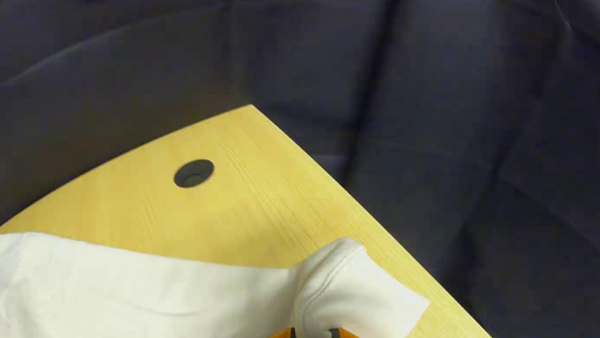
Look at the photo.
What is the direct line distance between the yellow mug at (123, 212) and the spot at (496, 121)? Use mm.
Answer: I can't spot any yellow mug.
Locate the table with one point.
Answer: (236, 198)
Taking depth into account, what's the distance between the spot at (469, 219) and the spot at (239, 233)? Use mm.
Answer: It's about 517 millimeters.
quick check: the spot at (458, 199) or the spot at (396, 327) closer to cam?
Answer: The spot at (396, 327) is nearer the lens.
